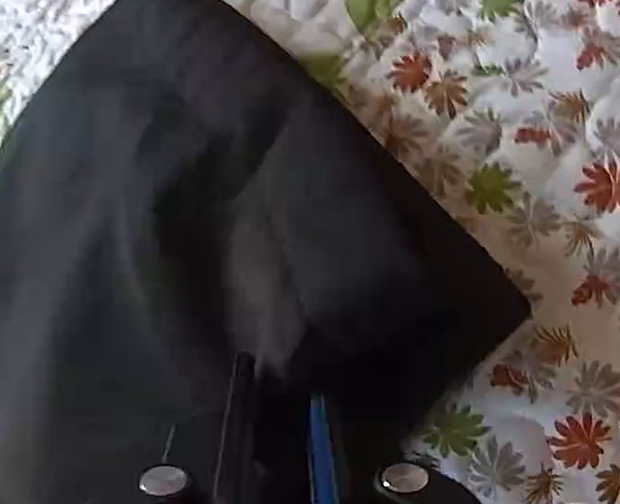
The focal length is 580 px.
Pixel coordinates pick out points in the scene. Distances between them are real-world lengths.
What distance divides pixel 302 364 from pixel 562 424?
0.213ft

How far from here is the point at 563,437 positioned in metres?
0.125

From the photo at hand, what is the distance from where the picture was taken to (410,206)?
13.8 centimetres

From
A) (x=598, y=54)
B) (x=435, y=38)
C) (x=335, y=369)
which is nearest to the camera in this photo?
(x=335, y=369)

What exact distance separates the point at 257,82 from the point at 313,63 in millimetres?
34

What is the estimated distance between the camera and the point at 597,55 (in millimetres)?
151

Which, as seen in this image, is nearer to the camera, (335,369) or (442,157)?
(335,369)

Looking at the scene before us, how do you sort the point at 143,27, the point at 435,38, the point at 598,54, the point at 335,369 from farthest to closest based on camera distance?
the point at 143,27 > the point at 435,38 > the point at 598,54 > the point at 335,369

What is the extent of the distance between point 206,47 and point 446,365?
133mm

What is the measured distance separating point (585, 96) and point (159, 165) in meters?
0.130

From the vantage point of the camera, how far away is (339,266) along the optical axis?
132 mm

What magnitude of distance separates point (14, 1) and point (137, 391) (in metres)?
0.367

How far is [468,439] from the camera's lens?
136mm

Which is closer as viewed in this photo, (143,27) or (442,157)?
(442,157)

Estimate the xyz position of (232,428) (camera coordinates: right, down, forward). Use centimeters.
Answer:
(-1.3, 3.0, 9.4)

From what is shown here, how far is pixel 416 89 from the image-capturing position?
0.574 feet

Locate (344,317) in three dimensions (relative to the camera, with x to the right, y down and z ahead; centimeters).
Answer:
(0.8, 1.5, 12.8)

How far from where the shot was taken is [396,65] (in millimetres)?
181

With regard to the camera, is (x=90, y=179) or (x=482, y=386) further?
(x=90, y=179)

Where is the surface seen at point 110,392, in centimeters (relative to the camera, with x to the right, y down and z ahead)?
(-5.7, 4.1, 15.6)

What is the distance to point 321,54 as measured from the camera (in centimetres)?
19.6

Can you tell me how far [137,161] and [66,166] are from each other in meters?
0.043

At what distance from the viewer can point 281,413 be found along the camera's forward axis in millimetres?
132
